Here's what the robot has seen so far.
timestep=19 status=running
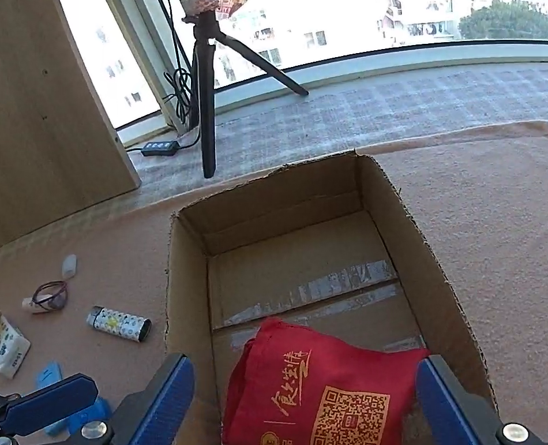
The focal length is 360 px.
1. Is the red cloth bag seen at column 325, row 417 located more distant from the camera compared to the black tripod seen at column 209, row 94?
No.
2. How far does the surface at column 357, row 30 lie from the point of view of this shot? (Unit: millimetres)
Somewhere near 491 mm.
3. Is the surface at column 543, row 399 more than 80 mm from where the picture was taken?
Yes.
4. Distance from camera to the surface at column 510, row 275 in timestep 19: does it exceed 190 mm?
Yes.
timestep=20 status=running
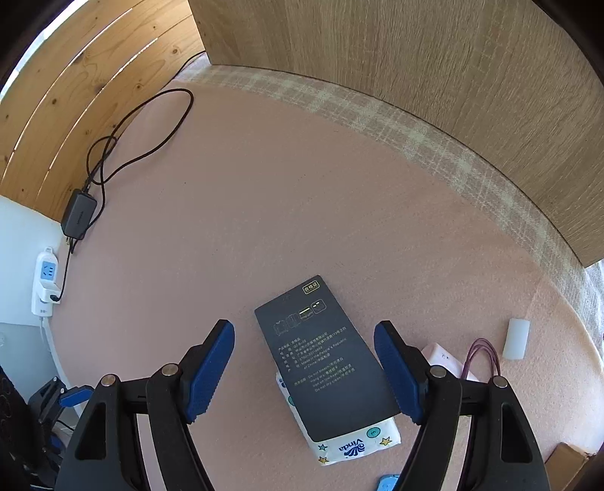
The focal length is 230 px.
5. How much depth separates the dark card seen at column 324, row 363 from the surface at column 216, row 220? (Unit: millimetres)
by 64 mm
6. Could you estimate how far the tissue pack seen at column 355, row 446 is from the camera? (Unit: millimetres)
That's 104 mm.
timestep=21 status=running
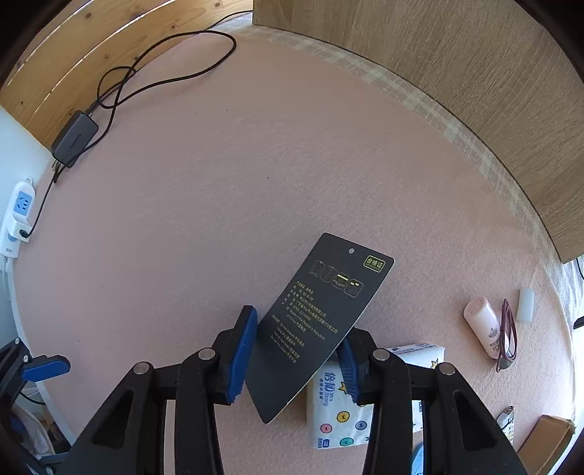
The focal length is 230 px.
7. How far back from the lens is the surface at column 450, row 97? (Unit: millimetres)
Around 145 mm.
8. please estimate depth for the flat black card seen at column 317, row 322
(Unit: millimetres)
Somewhere near 105 mm.
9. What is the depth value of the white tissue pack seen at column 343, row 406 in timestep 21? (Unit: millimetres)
90 mm or so.
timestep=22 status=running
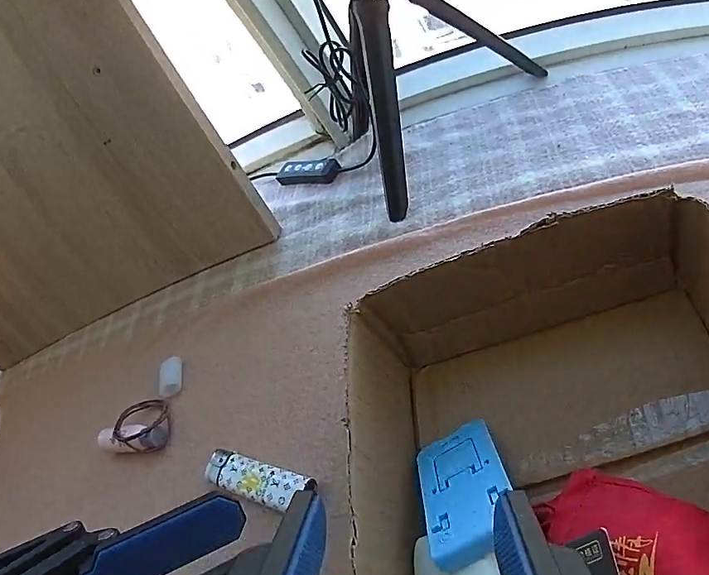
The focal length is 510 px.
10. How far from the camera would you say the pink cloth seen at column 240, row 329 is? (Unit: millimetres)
Roughly 383 mm from the viewpoint.
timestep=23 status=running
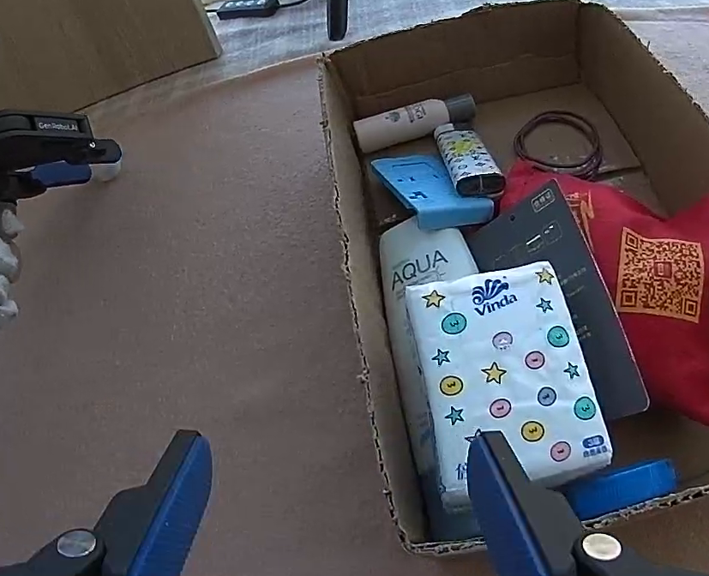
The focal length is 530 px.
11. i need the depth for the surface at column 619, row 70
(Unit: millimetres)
Its depth is about 257 mm.
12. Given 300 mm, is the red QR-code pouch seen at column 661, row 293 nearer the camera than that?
Yes.
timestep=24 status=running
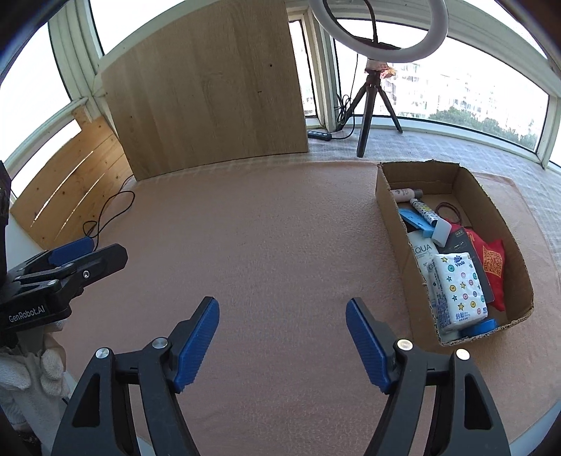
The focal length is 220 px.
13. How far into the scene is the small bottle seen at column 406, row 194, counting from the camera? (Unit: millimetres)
About 288 mm.
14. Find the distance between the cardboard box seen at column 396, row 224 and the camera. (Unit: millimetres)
236 mm, roughly.
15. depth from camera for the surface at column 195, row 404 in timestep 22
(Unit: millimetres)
360 mm from the camera.
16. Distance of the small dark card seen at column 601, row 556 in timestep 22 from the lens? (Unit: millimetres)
I'd estimate 129 mm.
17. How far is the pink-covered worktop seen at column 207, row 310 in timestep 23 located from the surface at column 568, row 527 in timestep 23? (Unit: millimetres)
~247 mm
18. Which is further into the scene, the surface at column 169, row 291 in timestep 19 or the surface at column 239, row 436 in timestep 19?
The more distant is the surface at column 169, row 291 in timestep 19.
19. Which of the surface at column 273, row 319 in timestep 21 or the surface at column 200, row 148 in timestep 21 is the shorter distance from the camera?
The surface at column 273, row 319 in timestep 21, I think.
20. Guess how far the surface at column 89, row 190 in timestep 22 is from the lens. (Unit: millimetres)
Somewhere near 422 mm.
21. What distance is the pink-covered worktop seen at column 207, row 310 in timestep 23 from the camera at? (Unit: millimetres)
It's 292 mm away.
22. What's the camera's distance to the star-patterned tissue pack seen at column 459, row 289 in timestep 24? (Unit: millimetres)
It's 147 mm away.
